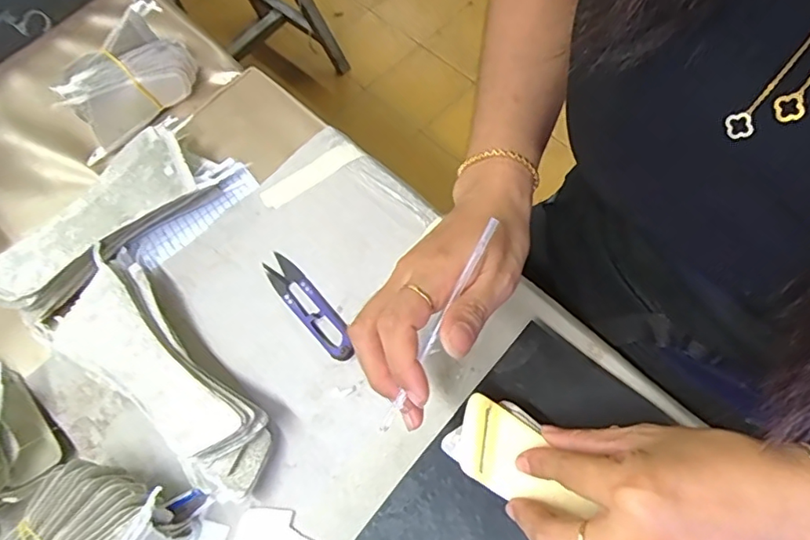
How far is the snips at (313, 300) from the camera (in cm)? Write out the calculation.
Edges: (265, 264), (348, 359)
Real size ≈ 9.2 cm
Size in pixels = √((348 - 265)² + (359 - 264)²) = 126 px
Focal length ≈ 550 px
Distance = focal length × real size / size in pixels = 550 × 9.2 / 126 = 40.2 cm
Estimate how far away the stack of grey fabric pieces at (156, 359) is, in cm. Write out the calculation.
Edges: (80, 292), (262, 469)
Real size ≈ 17.0 cm
Size in pixels = √((262 - 80)² + (469 - 292)²) = 254 px
Distance = focal length × real size / size in pixels = 550 × 17.0 / 254 = 36.8 cm
